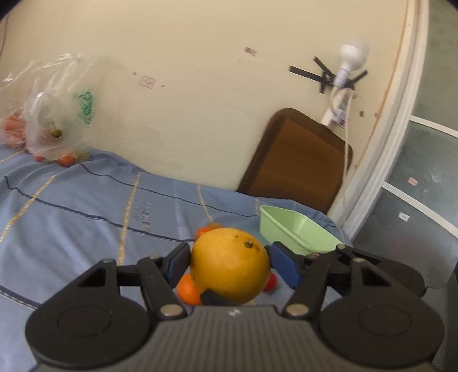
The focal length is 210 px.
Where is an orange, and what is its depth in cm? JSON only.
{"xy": [229, 264], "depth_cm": 12.6}
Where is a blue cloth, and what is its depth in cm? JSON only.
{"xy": [67, 224], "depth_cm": 20.7}
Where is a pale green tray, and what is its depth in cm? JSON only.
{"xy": [312, 239], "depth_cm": 49.5}
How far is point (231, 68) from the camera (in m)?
0.446
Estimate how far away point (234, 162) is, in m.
0.562
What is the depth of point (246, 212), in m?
0.538
